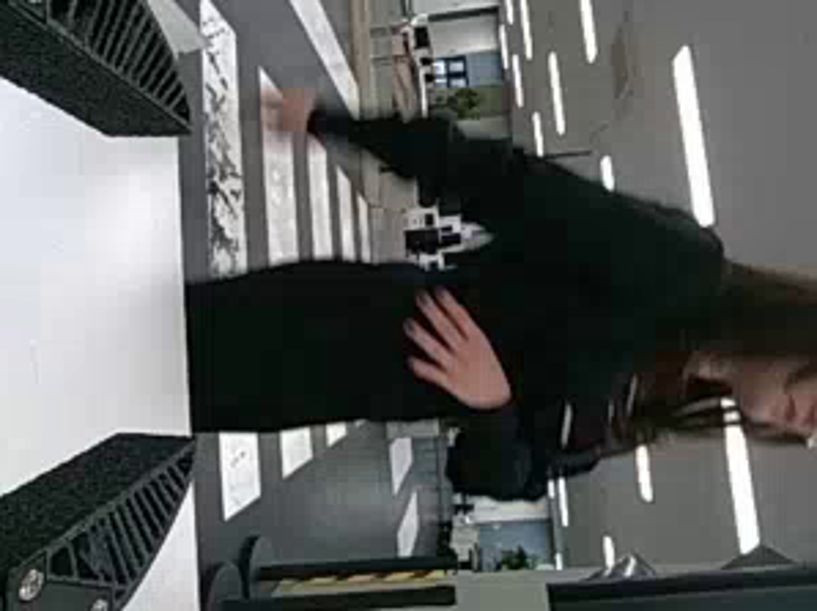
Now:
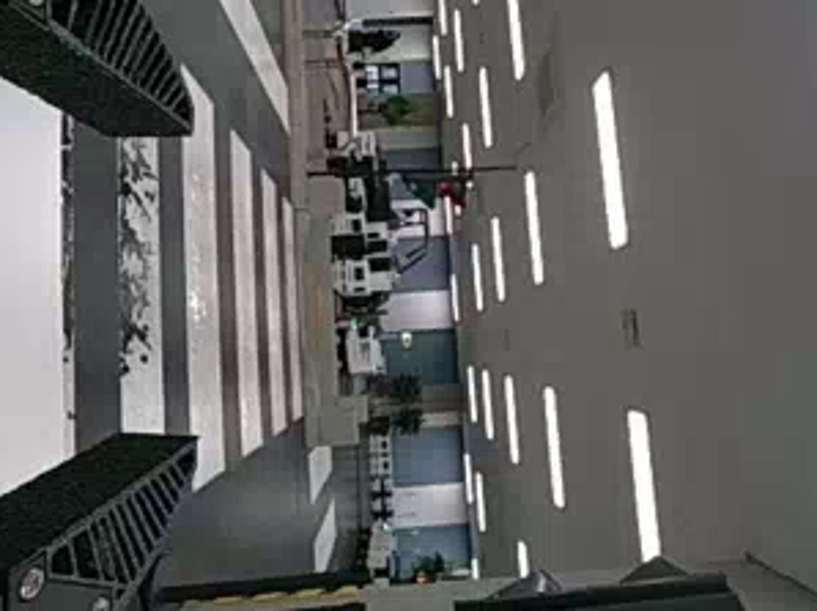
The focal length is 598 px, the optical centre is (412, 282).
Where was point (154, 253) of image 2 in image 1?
[241, 249]
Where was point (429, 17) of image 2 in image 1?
[494, 7]
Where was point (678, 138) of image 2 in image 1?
[769, 108]
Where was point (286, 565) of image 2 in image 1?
[373, 552]
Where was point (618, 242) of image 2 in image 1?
[705, 221]
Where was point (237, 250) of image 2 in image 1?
[316, 246]
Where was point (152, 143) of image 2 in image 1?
[235, 145]
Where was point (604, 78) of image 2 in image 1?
[684, 51]
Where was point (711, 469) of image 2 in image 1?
[816, 459]
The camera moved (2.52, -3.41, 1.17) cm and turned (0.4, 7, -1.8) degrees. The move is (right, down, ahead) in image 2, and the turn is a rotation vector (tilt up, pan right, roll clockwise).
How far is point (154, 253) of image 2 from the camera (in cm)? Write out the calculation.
Same point in image 1: (241, 249)
Lens distortion: small
Without the rotation = (241, 249) rotated by (-0.4, -7, 1.8) degrees = (160, 245)
Disparity in y = 245 - 253 = -8 px, too small to triangulate
Depth ≈ 269.9 cm
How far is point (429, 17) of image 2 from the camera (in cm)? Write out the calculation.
Same point in image 1: (494, 7)
Lens distortion: small
Without the rotation = (494, 7) rotated by (-0.4, -7, 1.8) degrees = (429, 16)
Disparity in y = 16 - 17 = -1 px, too small to triangulate
Depth ≈ 1422.0 cm
